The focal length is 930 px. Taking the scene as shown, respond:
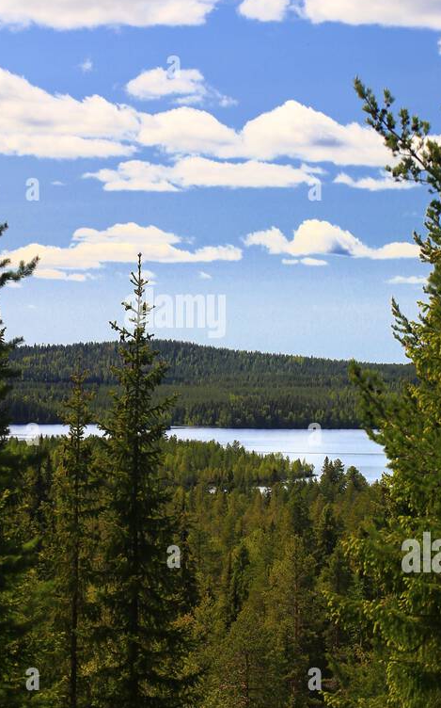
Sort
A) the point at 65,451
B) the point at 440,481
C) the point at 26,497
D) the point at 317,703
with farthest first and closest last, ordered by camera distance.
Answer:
1. the point at 317,703
2. the point at 26,497
3. the point at 65,451
4. the point at 440,481

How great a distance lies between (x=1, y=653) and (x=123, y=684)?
248 centimetres

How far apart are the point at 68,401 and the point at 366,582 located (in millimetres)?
27009

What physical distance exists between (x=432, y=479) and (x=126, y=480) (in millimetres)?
10233

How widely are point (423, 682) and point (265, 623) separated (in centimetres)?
4680

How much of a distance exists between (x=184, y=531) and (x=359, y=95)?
6902 centimetres

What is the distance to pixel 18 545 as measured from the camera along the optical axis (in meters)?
15.6

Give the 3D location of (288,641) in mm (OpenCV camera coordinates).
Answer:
(3775, 16111, 52261)

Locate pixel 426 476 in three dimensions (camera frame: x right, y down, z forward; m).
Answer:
(2.09, 1.25, 9.54)

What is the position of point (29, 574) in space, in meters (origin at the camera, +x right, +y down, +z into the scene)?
(-4.12, 4.76, 19.84)

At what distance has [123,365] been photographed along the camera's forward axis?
847 inches

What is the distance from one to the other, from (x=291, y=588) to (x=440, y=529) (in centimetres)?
4445

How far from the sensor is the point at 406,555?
1091cm

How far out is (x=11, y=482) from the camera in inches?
601

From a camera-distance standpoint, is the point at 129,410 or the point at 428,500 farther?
the point at 129,410

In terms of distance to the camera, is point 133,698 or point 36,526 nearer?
point 133,698

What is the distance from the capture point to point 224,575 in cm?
7717

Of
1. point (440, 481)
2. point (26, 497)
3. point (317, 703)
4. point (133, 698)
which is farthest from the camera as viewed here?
point (317, 703)

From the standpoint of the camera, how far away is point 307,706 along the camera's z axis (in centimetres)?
5368

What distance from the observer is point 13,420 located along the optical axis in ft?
64.5

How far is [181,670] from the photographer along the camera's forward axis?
65.4ft

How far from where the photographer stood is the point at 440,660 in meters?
11.6

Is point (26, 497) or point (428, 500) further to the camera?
point (26, 497)
